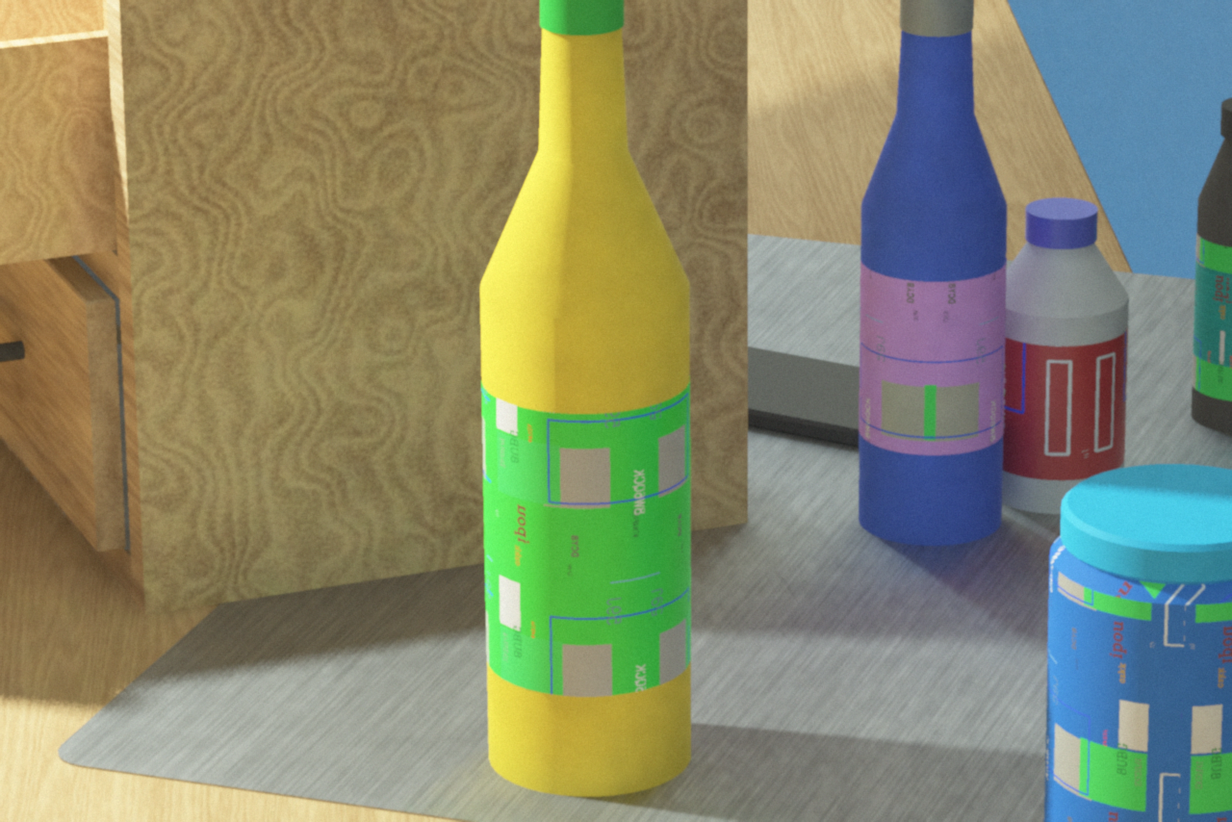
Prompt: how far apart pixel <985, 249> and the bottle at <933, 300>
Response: 0.03m.

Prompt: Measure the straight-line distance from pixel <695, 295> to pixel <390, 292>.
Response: 0.13m.

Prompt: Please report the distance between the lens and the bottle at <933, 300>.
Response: 2.10m.

